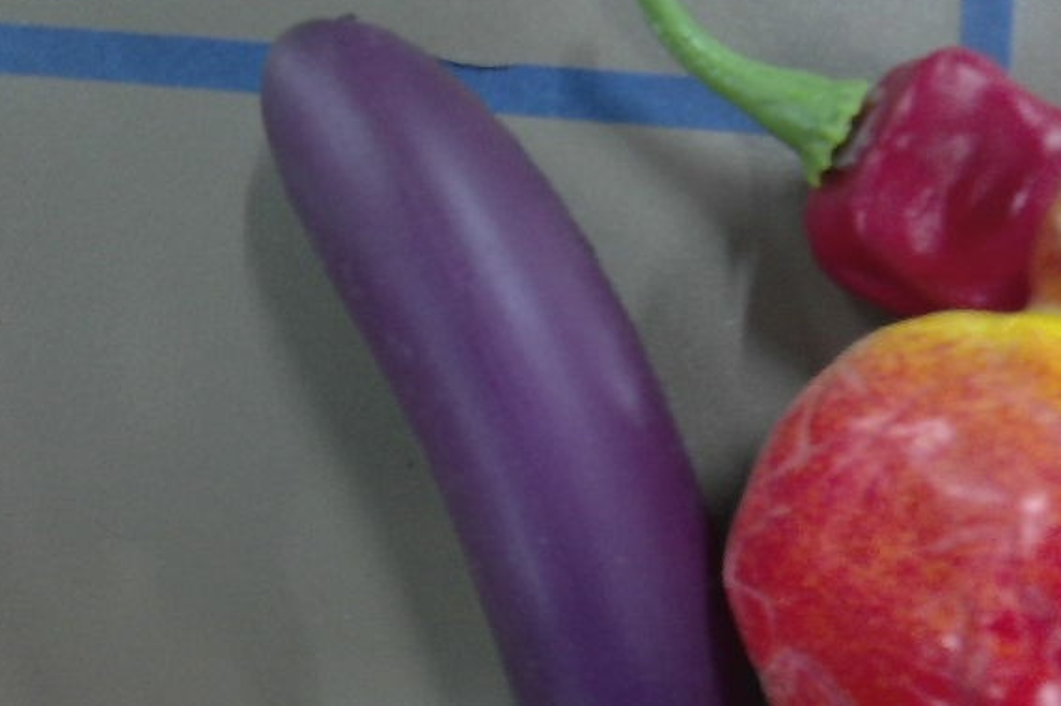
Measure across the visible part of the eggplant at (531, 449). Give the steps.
Actual size: about 3.9 cm
Edge pixels: (440, 488), (662, 395)
Apparent size = sqrt((662 - 440)^2 + (488 - 395)^2) = 241 px
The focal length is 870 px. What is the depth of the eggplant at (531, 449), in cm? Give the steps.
Distance from the camera = focal length * actual size / apparent size = 870 * 3.9 / 241 = 14.1 cm
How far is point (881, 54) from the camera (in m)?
0.163
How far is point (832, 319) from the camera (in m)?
0.163
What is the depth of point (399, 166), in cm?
13.2
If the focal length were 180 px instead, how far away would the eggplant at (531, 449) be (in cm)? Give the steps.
Distance from the camera = focal length * actual size / apparent size = 180 * 3.9 / 241 = 2.9 cm
